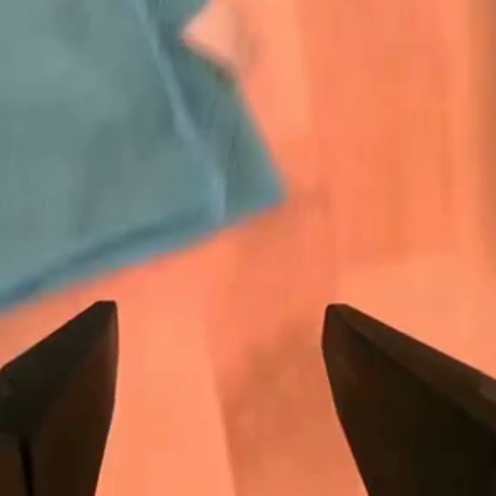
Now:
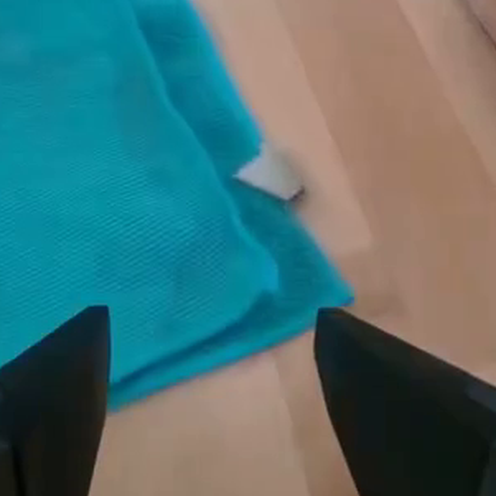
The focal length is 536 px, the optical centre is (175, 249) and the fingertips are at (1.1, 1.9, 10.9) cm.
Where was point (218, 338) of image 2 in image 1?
[136, 241]
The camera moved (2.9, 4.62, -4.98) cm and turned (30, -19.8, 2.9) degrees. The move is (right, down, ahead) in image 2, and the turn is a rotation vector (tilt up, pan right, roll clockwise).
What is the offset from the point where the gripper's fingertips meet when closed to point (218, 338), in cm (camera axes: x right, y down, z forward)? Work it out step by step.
Same point in image 1: (136, 241)
Lens distortion: small
Corrected for the turn = (136, 241) rotated by (-30, 19.8, -2.9) degrees = (346, 554)
Disparity in y = 554 - 338 = 216 px
Pixels from centre = 554 - 249 = 305 px
Depth = (focal length * move down - pixels from centre * move ahead) / disparity = (536 * 4.62 - 305 * (-4.98)) / 216 = (2476.32 - (-1518.9)) / 216 = 3995.22 / 216 = 18.5 cm
Right of the camera = (x - centre x) * depth / focal length = (218 - 175) * 18.5 / 536 = 1.5 cm
Down from the camera = (y - centre y) * depth / focal length = (338 - 249) * 18.5 / 536 = 3.1 cm
Offset = (right, down, depth) - fingertips = (1.5, 3.1, 18.5) - (1.1, 1.9, 10.9) = (0.4, 1.2, 7.6) cm
Would the fingertips close on that exact spot? no
